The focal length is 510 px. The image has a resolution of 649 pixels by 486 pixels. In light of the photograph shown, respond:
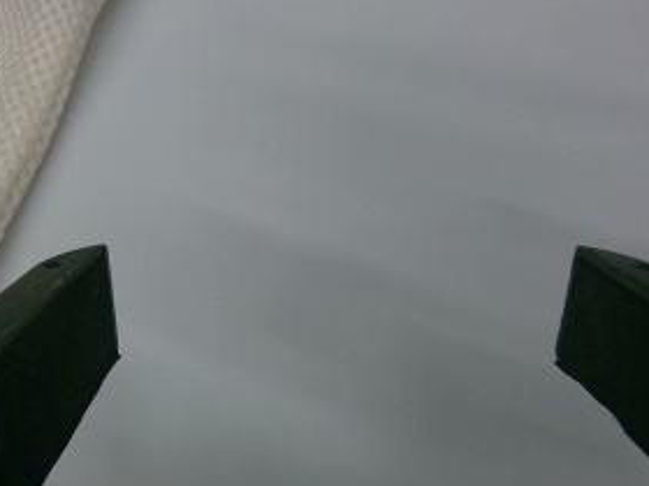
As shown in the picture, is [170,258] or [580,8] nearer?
[170,258]

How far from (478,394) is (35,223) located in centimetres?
13.8

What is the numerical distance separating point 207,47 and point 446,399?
139 millimetres

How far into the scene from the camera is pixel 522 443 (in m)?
0.131

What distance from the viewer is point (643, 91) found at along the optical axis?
0.174 m

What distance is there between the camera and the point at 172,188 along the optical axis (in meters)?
0.156

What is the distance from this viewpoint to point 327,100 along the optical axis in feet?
0.553

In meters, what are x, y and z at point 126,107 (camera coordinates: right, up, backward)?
(-0.067, 0.046, -0.165)

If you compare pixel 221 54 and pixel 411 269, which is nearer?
pixel 411 269

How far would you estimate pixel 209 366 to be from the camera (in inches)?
5.37

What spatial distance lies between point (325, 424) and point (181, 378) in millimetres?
40

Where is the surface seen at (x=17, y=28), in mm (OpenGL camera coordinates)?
(-106, 74, -164)

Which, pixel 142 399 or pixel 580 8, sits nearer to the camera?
pixel 142 399

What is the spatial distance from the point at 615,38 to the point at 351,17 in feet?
0.306

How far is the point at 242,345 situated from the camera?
13.8 centimetres

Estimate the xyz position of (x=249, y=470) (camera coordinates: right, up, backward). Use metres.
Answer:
(-0.019, -0.057, -0.126)

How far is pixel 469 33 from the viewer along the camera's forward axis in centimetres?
18.1

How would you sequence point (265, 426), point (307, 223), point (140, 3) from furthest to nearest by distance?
point (140, 3)
point (307, 223)
point (265, 426)

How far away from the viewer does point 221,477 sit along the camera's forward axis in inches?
4.94

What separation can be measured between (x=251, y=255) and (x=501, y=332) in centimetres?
7.3

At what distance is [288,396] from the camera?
5.24 inches

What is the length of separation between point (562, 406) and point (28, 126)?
0.577 ft

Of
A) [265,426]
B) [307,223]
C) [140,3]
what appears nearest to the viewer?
[265,426]
